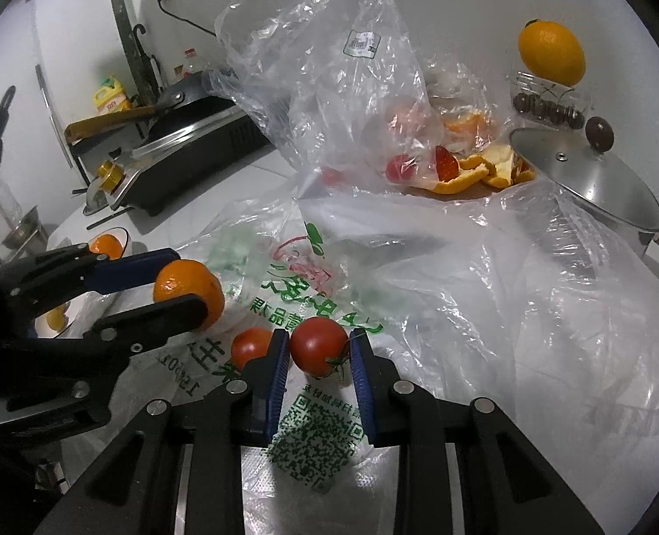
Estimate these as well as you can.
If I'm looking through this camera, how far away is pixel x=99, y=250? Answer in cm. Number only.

21.7

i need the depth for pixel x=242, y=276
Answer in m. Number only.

0.196

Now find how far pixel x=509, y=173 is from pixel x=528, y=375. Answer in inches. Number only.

8.1

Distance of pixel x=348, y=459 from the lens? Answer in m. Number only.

0.104

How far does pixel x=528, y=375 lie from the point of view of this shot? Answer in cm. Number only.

10.8

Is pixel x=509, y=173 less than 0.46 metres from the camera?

yes

